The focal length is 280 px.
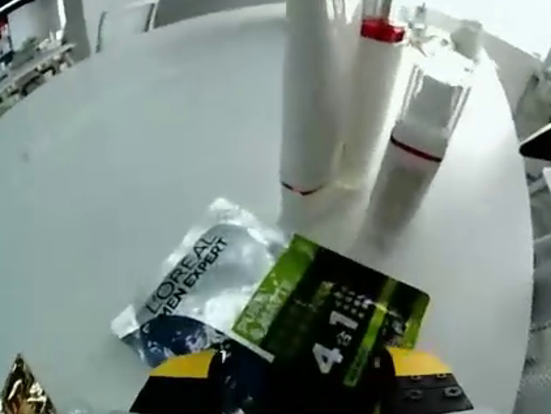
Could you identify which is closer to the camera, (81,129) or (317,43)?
(317,43)

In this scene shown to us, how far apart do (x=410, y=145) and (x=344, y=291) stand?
0.088 meters

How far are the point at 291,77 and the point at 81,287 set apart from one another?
18.6 centimetres

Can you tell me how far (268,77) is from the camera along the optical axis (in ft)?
1.227

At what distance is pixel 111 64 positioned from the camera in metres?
0.536

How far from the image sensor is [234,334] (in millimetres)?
134

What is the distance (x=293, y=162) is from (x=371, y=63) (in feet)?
0.242

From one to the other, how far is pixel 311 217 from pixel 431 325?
10.6 cm

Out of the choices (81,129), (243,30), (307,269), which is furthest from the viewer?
(243,30)

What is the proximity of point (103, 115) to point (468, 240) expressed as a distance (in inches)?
17.85

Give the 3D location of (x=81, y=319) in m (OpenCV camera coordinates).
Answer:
(-0.130, 0.069, 0.138)

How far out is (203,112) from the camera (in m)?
0.300

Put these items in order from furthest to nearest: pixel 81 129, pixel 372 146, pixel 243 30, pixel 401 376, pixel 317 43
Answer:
pixel 243 30, pixel 81 129, pixel 372 146, pixel 317 43, pixel 401 376

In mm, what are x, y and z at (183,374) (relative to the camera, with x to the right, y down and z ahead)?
(-34, 58, 81)

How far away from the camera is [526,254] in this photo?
0.546 ft

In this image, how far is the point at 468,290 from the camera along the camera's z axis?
14.9cm

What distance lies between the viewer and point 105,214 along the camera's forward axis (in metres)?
0.198

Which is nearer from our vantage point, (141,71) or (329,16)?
(329,16)

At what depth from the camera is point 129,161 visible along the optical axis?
24.5 centimetres

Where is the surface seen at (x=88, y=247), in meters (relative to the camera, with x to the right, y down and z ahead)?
(-0.146, 0.027, 0.176)

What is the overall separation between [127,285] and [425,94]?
0.639ft

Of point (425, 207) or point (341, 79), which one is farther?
point (425, 207)

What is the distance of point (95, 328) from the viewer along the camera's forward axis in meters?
0.135
